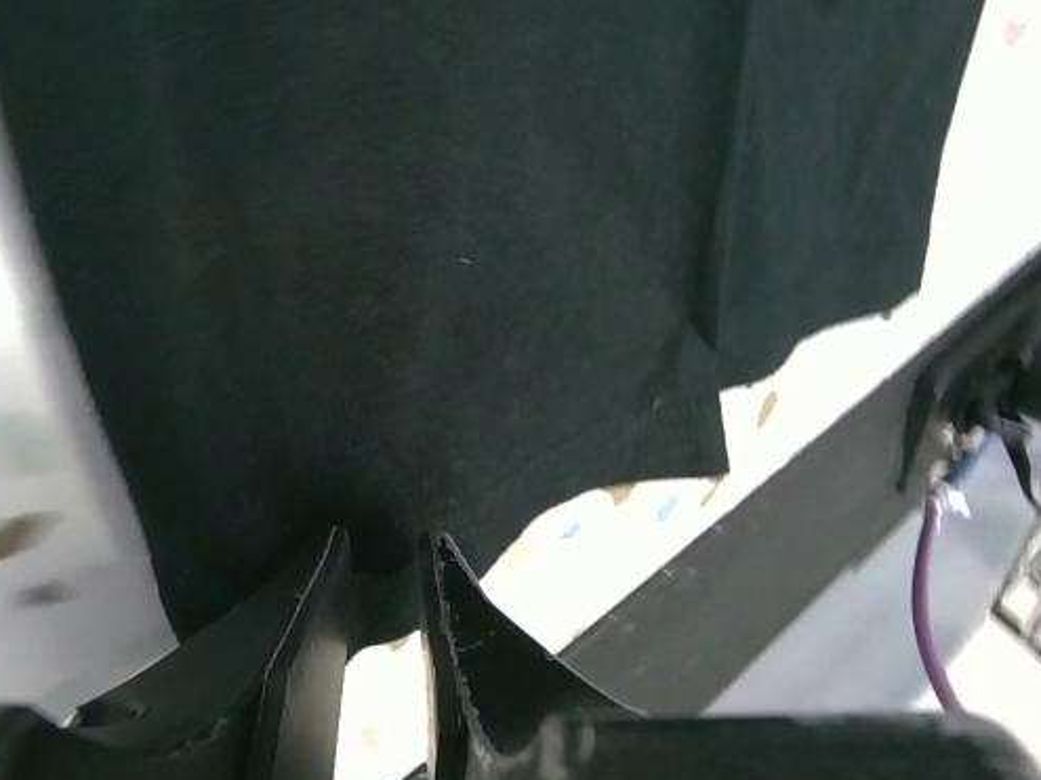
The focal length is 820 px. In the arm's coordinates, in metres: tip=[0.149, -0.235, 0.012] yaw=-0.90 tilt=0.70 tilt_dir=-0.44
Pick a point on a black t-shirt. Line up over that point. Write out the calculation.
Black t-shirt: pixel (413, 215)
Going straight down, the gripper lands at: (358, 522)
Gap right in the image ≈ 0.014 m
Gap up in the image ≈ 0.056 m
Image right, in the arm's axes = (cos(yaw), sin(yaw)) = (cos(-0.90), sin(-0.90)) = (0.622, -0.783)
Image up, in the arm's axes = (-sin(yaw), cos(yaw)) = (0.783, 0.622)
Move = gap right × image right + gap up × image up = 0.014 × (0.622, -0.783) + 0.056 × (0.783, 0.622) = (0.053, 0.024) m
Target = tip + move = (0.149, -0.235) + (0.053, 0.024) = (0.202, -0.211) m
Distance to move = √(0.053² + 0.024²) = 0.058 m
Lined up to begin with (within 0.02 m)? 0.058 ≥ 0.02, so no
